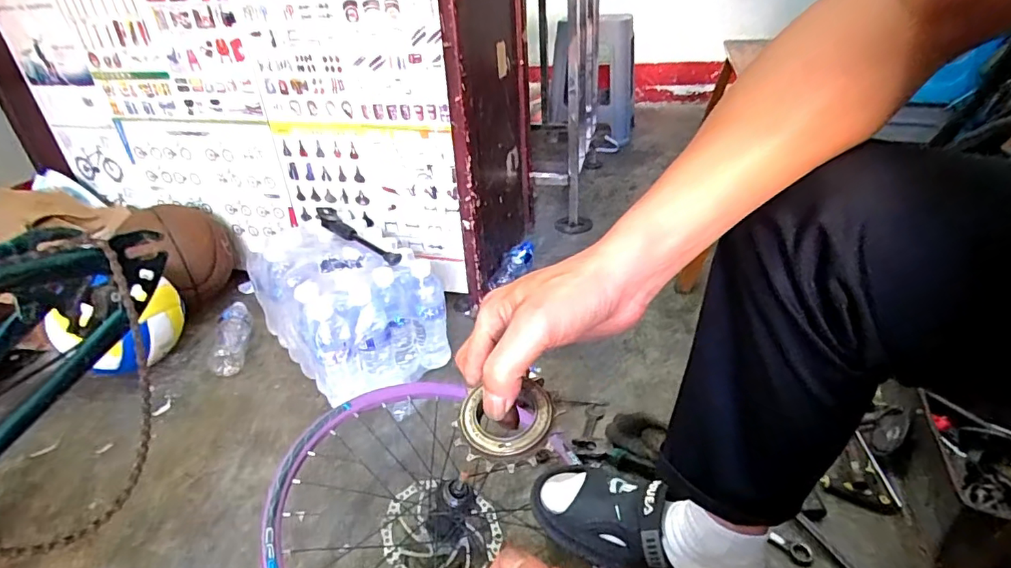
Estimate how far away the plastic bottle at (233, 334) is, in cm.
105.1
